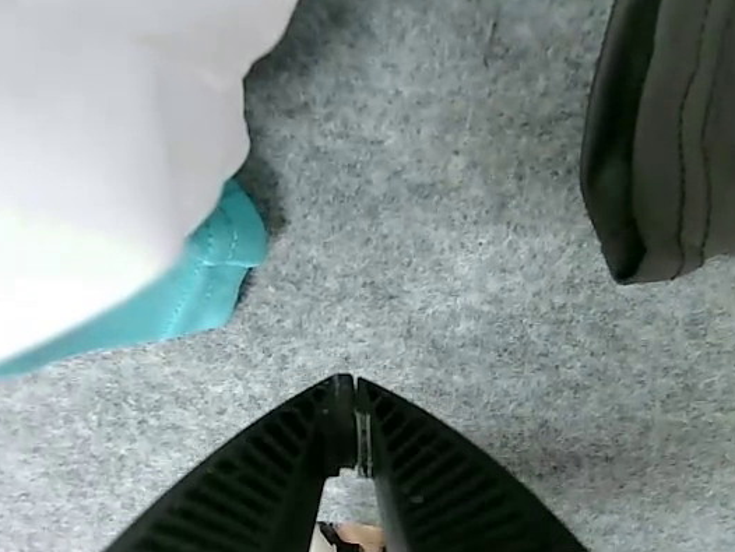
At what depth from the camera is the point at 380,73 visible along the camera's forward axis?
0.138 meters

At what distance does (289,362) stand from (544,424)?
0.081 m

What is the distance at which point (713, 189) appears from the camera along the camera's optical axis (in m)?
0.144

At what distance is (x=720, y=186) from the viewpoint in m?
0.144

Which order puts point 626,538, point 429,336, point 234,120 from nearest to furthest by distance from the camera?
point 234,120 < point 429,336 < point 626,538

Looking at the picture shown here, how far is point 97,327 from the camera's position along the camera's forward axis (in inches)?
5.47

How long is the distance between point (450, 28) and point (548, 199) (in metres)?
0.047

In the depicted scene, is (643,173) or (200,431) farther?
(200,431)

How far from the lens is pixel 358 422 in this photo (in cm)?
12.1

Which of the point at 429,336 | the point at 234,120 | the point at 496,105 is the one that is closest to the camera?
the point at 234,120

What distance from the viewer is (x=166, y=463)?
20.7 cm

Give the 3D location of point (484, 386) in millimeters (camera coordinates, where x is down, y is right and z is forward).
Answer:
(33, 35, 188)

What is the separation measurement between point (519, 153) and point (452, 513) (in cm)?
8.8

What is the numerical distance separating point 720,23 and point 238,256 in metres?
0.107

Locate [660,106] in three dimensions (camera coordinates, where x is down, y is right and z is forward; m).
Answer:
(-0.032, 0.055, 0.120)

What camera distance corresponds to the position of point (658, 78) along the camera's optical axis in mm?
118

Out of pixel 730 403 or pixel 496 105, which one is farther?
pixel 730 403

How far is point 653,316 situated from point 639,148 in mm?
66

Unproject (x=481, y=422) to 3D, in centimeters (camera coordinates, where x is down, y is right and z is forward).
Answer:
(4.6, 3.5, 19.6)

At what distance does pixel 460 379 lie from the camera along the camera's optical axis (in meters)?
0.186

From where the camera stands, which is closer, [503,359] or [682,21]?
[682,21]

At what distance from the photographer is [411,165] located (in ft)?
0.490

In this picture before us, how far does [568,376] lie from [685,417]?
0.138 ft
